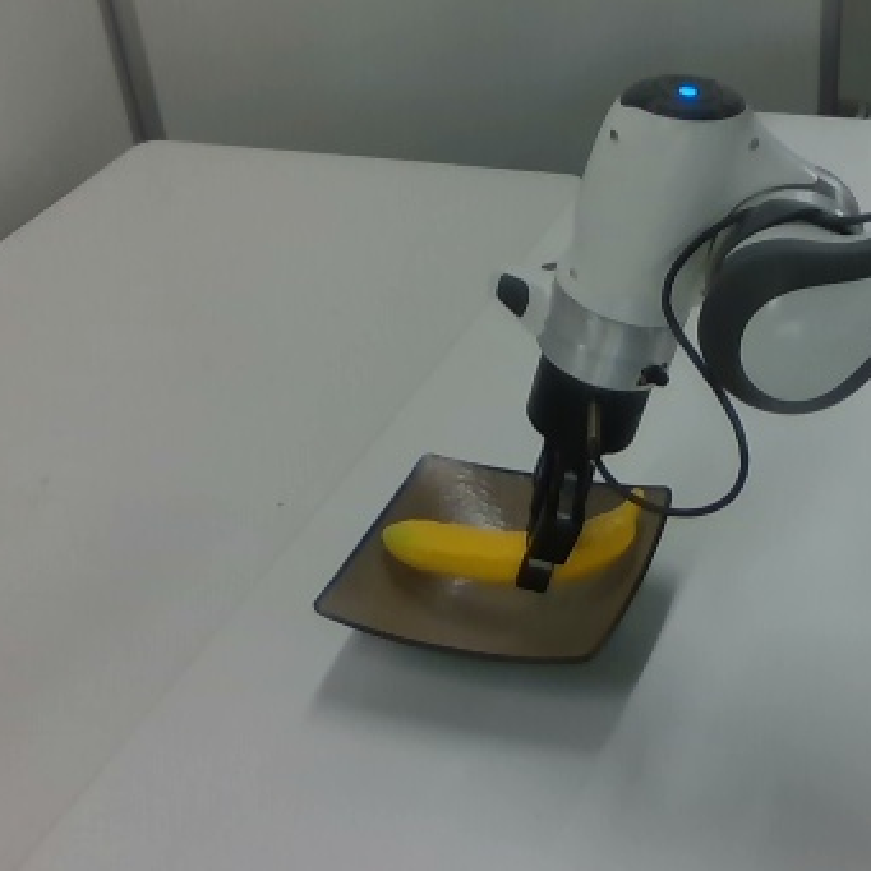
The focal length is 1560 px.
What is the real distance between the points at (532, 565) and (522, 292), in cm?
19.1
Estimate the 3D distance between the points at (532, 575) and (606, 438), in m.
0.127
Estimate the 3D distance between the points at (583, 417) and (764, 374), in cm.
16.6
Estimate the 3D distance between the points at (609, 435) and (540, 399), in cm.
4.9
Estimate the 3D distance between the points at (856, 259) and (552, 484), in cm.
27.0
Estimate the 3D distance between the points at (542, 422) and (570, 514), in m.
0.061
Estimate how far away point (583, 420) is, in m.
0.979
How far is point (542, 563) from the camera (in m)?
1.060
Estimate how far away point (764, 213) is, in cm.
88.2
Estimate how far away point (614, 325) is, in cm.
92.9
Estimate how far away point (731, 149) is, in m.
0.878
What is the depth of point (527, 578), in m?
1.066
